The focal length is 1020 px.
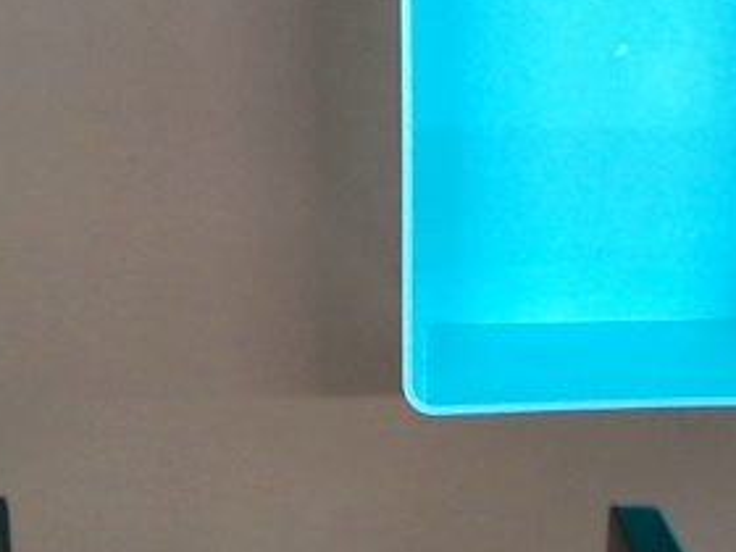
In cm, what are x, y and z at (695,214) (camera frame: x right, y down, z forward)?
(17.8, -3.4, 55.0)

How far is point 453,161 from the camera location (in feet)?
1.783

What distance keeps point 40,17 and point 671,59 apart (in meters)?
0.334

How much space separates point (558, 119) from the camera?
538mm

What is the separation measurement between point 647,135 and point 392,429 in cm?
21.4

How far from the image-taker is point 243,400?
0.577 m

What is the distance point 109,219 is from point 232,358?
0.333ft

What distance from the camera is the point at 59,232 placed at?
55.2 cm

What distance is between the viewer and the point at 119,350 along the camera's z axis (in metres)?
0.569

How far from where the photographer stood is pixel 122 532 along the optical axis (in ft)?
1.953

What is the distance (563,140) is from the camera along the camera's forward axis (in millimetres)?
540

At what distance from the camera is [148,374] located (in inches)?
22.53

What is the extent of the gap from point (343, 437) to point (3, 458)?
189 mm

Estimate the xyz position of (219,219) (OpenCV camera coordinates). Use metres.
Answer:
(-0.080, -0.031, 0.551)

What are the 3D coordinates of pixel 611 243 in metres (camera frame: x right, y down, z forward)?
(0.132, -0.019, 0.554)

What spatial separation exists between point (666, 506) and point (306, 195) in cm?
27.0

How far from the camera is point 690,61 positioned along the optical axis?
530mm
